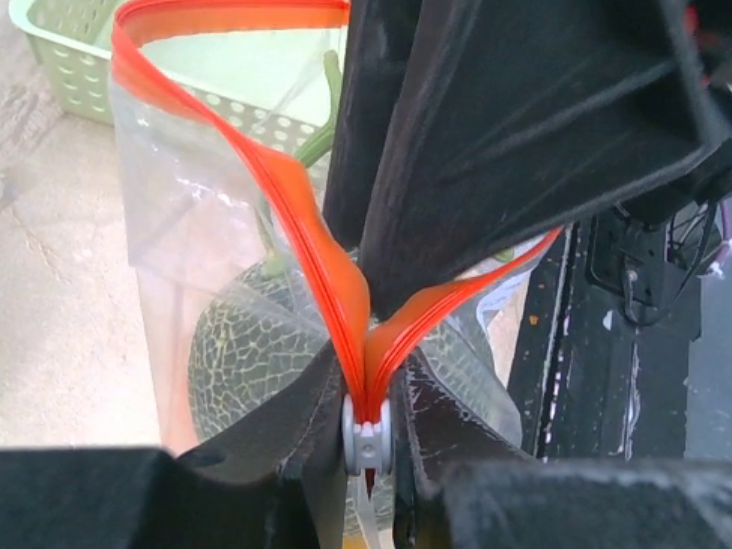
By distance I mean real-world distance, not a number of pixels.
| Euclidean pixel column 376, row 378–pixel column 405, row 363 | 0.009m |
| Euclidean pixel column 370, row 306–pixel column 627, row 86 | 0.066m |
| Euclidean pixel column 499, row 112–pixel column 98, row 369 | 0.313m |
